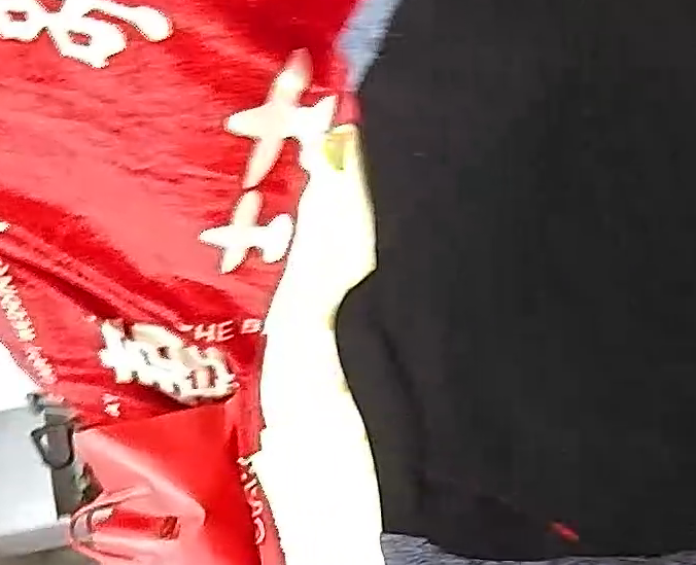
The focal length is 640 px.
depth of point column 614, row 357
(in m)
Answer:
0.15 m
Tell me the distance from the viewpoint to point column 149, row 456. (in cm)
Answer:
117 cm
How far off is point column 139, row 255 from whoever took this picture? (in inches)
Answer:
31 in
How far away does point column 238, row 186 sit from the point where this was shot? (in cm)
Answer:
64 cm
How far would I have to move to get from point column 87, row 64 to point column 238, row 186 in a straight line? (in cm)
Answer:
20 cm
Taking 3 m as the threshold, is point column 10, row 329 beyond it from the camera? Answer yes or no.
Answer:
no
